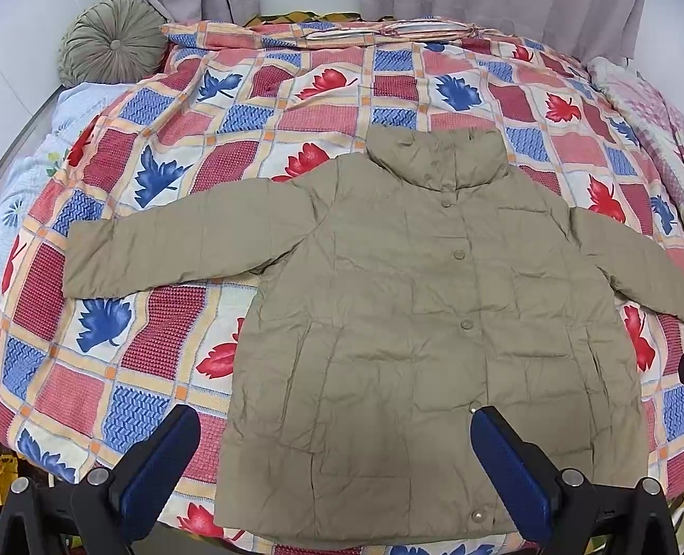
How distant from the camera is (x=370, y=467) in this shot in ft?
0.933

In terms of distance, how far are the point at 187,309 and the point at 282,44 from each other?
2.325ft

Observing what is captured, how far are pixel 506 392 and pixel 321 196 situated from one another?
357 millimetres

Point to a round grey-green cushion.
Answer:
[112, 44]

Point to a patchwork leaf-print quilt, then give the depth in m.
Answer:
[172,177], 0.520 m

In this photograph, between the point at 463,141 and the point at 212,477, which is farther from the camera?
the point at 463,141

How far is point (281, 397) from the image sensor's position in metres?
0.332

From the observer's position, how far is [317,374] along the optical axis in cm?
34.1

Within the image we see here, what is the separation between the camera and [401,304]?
0.385 meters

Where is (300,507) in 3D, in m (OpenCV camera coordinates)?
(-0.041, 0.227, 0.262)

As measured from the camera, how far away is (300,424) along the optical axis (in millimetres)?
318

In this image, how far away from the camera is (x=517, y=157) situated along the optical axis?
1.755ft

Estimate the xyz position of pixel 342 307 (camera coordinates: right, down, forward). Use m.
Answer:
(0.001, 0.035, 0.381)

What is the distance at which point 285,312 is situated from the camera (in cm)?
38.2

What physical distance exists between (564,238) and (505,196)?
116mm

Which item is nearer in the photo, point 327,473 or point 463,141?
point 327,473

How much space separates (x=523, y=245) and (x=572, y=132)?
42.1cm

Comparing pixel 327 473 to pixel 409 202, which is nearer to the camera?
pixel 327 473

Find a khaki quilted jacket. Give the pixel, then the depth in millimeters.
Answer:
[413, 323], 369 millimeters

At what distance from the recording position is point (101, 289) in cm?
41.2
